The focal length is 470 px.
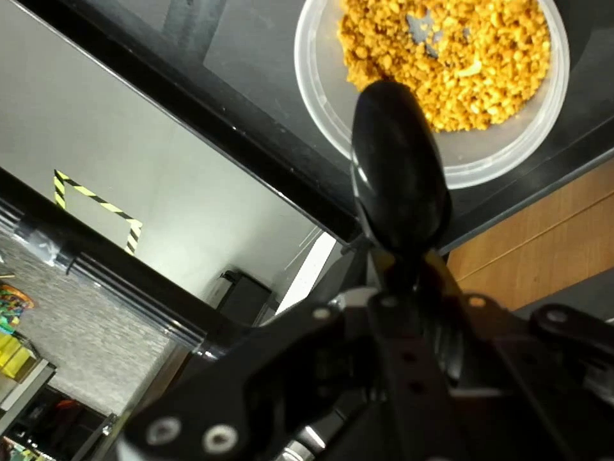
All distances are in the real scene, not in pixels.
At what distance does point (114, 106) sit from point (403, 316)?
1.80 m

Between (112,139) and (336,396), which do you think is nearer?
(336,396)

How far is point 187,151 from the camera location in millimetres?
1717

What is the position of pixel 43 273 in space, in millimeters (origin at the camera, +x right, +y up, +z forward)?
(-1851, -300, 3375)

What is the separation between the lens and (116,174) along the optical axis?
79.65 inches

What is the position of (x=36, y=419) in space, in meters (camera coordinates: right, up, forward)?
(-2.507, -1.759, 4.455)

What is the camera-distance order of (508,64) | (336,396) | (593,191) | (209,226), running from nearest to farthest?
(336,396), (508,64), (593,191), (209,226)

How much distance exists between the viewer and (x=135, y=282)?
332 mm

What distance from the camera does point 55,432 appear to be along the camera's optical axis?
448.5cm

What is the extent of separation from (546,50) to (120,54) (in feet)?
0.86

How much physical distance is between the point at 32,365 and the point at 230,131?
521.6 cm

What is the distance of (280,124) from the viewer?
31.4 centimetres

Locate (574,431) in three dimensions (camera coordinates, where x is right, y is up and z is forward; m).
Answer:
(0.042, -0.032, 0.073)

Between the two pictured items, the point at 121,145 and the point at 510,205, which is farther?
the point at 121,145

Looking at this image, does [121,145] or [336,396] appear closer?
[336,396]

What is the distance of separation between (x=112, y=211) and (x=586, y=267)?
2.28 m

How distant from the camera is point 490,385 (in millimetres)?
100

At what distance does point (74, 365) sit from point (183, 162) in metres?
3.87

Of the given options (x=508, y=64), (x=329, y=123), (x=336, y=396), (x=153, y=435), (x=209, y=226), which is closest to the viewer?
(x=153, y=435)

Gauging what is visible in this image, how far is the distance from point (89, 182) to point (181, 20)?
209.7cm

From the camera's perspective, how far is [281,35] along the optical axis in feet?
0.87

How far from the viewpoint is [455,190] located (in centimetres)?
29.2

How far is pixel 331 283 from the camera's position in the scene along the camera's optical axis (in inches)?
12.47
